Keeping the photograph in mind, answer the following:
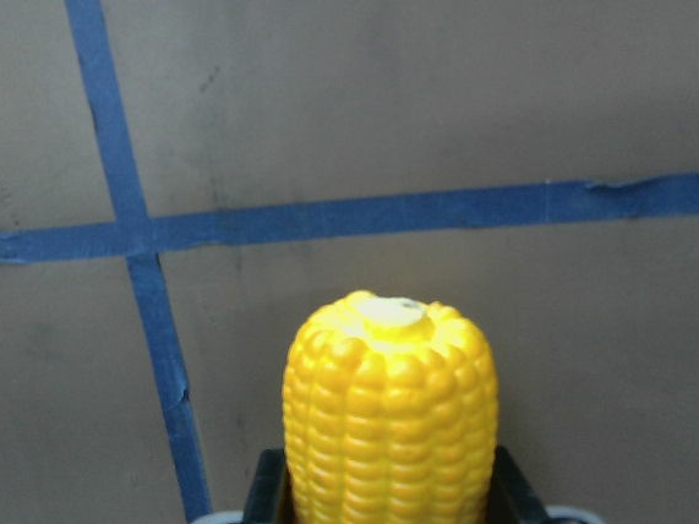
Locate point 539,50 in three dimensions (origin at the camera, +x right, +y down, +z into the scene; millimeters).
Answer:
(44, -49, 132)

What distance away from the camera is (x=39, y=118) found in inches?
6.19

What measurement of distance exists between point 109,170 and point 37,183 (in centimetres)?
2.4

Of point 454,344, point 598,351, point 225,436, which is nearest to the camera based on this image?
point 454,344

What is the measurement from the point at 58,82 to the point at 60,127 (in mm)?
12

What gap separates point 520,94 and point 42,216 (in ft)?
0.449

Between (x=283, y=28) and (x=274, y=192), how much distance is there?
0.134 ft

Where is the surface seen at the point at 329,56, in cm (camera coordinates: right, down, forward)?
(-0.5, -5.0, 14.0)

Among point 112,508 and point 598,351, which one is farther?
point 112,508

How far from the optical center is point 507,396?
157 millimetres

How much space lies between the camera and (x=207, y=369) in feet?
0.558

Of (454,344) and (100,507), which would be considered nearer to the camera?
(454,344)

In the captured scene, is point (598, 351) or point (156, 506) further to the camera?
point (156, 506)

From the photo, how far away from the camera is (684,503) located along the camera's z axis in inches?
6.16

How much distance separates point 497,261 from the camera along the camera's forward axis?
0.147 meters

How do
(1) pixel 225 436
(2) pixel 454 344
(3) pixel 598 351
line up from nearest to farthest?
(2) pixel 454 344
(3) pixel 598 351
(1) pixel 225 436

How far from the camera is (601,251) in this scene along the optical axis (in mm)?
142

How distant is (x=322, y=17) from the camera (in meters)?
0.138

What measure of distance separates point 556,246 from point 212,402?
0.109 m

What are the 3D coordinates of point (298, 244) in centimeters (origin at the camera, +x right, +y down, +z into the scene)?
(-1.4, -0.5, 15.5)

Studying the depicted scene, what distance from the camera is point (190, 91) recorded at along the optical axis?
0.148 metres

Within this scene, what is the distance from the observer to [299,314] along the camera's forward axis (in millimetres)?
160

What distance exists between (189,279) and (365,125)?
0.220ft
